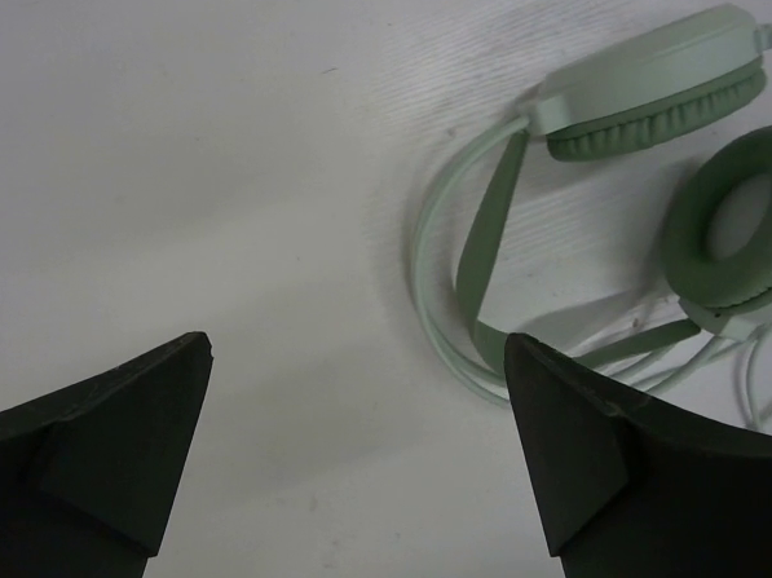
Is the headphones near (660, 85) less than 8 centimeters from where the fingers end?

no

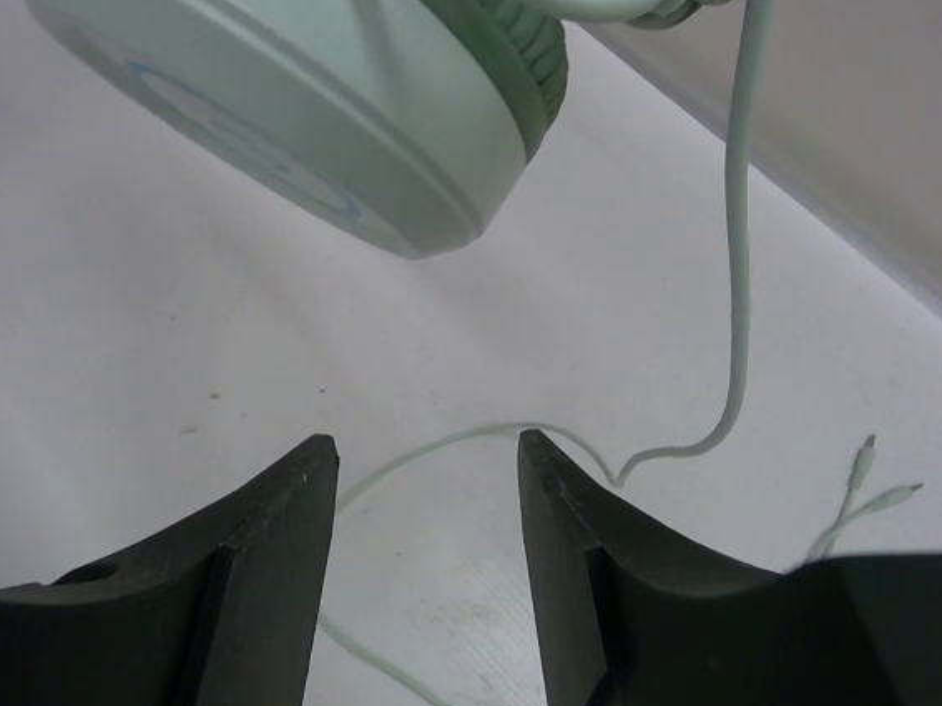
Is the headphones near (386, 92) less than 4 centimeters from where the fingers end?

no

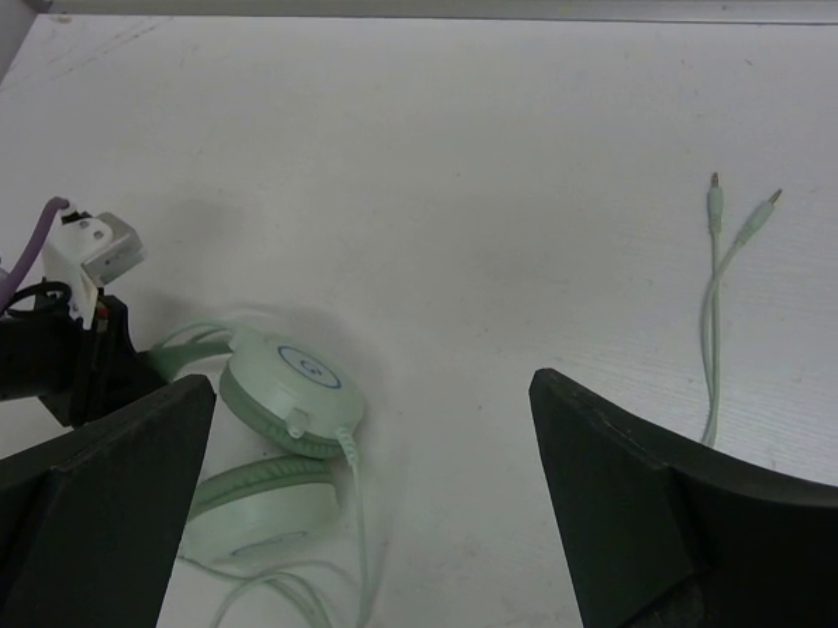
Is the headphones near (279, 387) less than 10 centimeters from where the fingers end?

no

